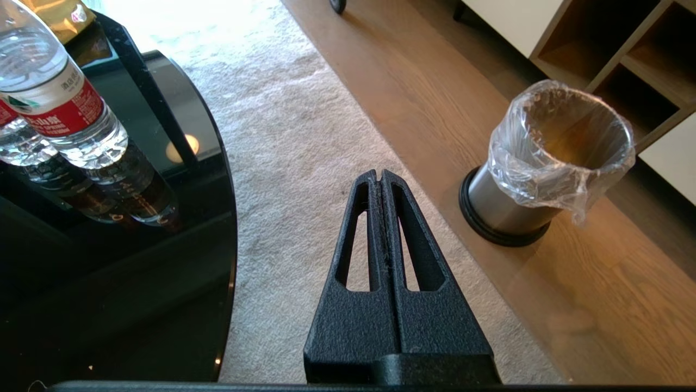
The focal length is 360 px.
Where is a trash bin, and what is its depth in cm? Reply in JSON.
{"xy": [528, 173], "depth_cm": 59.3}
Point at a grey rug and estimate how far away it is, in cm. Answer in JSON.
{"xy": [303, 139], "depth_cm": 96.2}
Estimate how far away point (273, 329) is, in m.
0.73
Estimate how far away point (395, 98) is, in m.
1.06
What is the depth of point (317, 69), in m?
1.09
